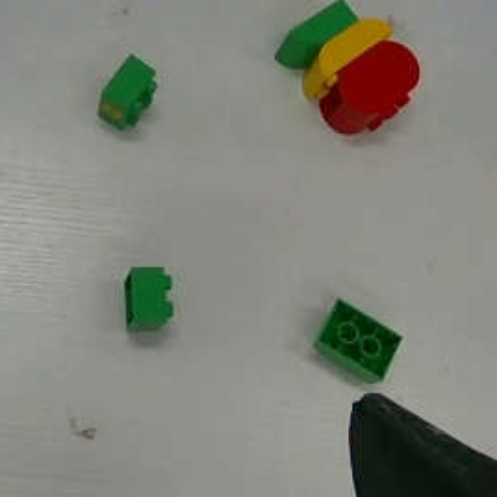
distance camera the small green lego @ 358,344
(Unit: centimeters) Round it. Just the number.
43
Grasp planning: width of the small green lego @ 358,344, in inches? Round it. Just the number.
2
